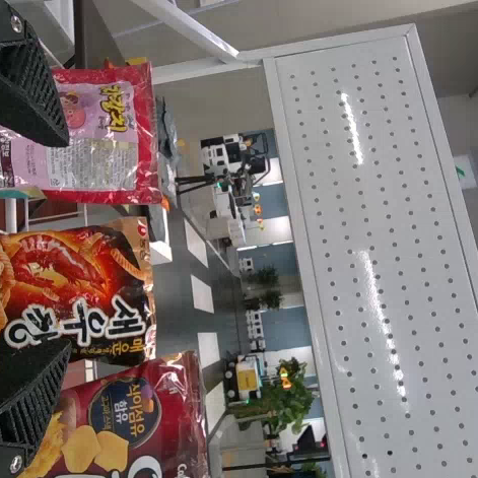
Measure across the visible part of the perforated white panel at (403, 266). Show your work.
Real size: about 19.0 cm
Opposite edges: (303, 289), (477, 250)
Apparent size = sqrt((477 - 303)^2 + (289 - 250)^2) = 178 px
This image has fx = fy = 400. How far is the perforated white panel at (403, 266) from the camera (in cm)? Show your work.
Distance from the camera = focal length * real size / apparent size = 400 * 19.0 / 178 = 42.7 cm
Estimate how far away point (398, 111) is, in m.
0.465
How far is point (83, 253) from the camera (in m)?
0.396
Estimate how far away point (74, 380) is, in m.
0.395
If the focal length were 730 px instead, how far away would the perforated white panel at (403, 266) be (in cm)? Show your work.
Distance from the camera = focal length * real size / apparent size = 730 * 19.0 / 178 = 77.9 cm
